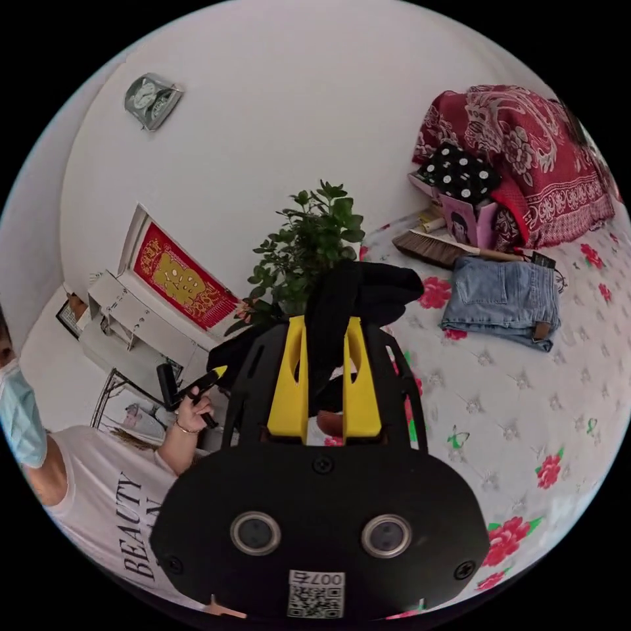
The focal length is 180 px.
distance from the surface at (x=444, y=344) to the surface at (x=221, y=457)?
approximately 21.6 inches

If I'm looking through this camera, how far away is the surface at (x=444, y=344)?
approximately 17.0 inches

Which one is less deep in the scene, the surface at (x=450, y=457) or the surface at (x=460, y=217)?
the surface at (x=450, y=457)

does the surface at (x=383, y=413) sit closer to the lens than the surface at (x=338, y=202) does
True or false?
true

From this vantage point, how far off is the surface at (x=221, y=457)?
approximately 1.7 inches

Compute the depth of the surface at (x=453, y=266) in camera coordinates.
approximately 20.1 inches

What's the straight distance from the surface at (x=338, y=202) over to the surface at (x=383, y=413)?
approximately 20.5 inches

